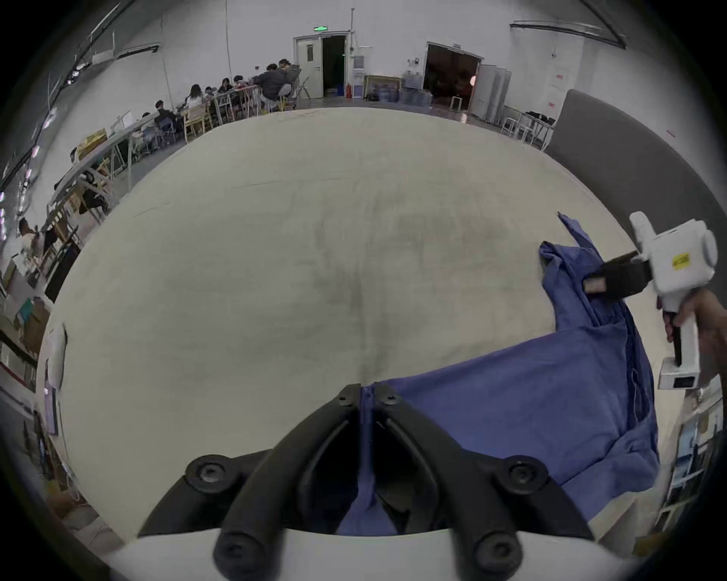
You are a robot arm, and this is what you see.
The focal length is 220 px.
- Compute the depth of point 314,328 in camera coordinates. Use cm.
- 17.4 cm
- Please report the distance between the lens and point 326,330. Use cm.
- 17.3 cm
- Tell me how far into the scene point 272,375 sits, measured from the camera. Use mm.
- 149 mm
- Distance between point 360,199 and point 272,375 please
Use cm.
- 24.4 cm
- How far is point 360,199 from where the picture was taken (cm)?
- 28.3 cm
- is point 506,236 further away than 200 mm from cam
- yep
